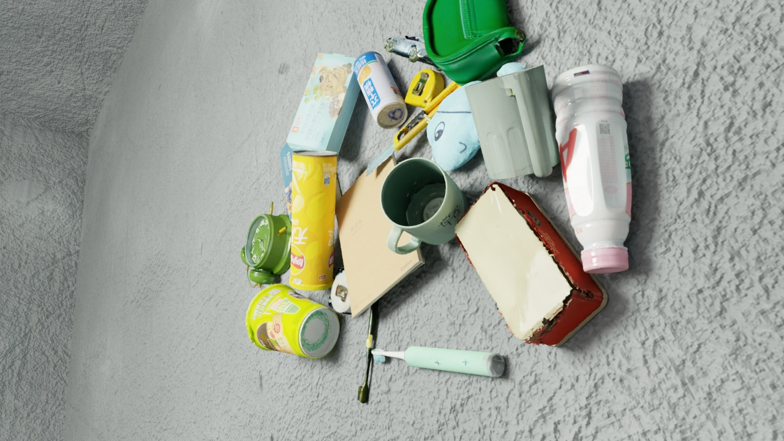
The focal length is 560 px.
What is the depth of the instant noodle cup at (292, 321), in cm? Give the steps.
Opposite edges: (246, 321), (339, 321)
Real size parallel to the image plane ≈ 14.7 cm
Apparent size = 339 - 246 = 93 px
Depth = focal length × real size / apparent size = 560 × 14.7 / 93 = 88.5 cm
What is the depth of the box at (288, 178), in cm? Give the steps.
Opposite edges: (289, 145), (289, 216)
Real size parallel to the image plane ≈ 12.5 cm
Apparent size = 216 - 145 = 71 px
Depth = focal length × real size / apparent size = 560 × 12.5 / 71 = 98.6 cm
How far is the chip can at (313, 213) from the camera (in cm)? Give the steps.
Opposite edges: (315, 151), (311, 290)
Real size parallel to the image plane ≈ 21.7 cm
Apparent size = √((315 - 311)² + (290 - 151)²) = 139 px
Depth = focal length × real size / apparent size = 560 × 21.7 / 139 = 87.4 cm
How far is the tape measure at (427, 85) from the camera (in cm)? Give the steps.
Opposite edges: (438, 72), (408, 104)
Real size parallel to the image plane ≈ 6.3 cm
Apparent size = √((438 - 408)² + (104 - 72)²) = 44 px
Depth = focal length × real size / apparent size = 560 × 6.3 / 44 = 80.2 cm
